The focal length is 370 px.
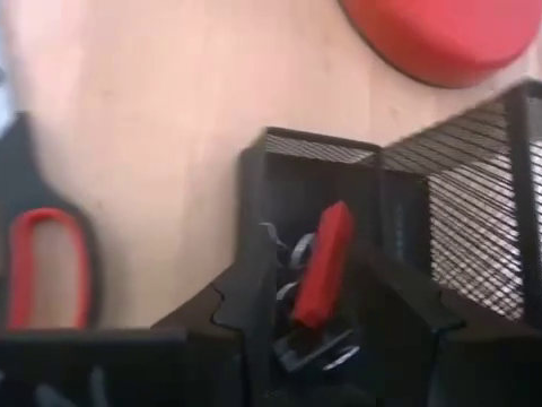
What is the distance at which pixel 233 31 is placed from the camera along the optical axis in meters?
0.178

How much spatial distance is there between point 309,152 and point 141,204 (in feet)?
0.250

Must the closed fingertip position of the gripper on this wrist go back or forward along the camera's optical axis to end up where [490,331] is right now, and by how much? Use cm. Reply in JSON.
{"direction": "back", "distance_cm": 5.4}

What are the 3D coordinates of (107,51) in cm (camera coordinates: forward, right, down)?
(15.6, -7.0, -6.5)

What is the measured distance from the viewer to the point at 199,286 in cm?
15.7

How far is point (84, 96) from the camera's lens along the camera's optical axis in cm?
15.0

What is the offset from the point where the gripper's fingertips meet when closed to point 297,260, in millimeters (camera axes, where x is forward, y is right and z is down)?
(52, 0, 7)

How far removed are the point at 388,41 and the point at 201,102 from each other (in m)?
0.107

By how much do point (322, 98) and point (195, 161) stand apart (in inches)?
2.94

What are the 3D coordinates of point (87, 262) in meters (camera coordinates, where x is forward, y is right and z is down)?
(0.135, -0.067, 0.022)

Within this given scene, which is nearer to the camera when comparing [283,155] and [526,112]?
[526,112]

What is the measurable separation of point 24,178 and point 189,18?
10.0 centimetres

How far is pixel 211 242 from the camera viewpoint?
0.526 feet

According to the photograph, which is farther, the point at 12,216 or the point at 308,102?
the point at 308,102

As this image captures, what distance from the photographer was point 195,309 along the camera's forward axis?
6.5cm

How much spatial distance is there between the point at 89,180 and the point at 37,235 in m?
0.028

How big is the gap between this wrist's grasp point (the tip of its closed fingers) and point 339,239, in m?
0.045

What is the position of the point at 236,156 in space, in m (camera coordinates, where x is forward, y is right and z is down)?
(0.170, -0.016, -0.022)

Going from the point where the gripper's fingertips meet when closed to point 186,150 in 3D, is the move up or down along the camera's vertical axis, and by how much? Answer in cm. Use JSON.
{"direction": "up", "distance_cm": 4.1}

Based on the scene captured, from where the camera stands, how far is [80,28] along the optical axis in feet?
0.504

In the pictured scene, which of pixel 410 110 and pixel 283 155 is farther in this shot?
pixel 410 110

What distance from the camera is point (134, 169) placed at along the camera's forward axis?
0.503 ft

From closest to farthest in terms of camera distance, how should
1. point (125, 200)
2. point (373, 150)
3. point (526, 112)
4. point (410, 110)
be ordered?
1. point (526, 112)
2. point (125, 200)
3. point (373, 150)
4. point (410, 110)

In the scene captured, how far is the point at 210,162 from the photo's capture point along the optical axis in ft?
0.541

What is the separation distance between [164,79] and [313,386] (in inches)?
5.75

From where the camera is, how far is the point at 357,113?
196mm

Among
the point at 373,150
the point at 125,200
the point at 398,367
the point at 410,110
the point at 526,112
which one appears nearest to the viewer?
the point at 398,367
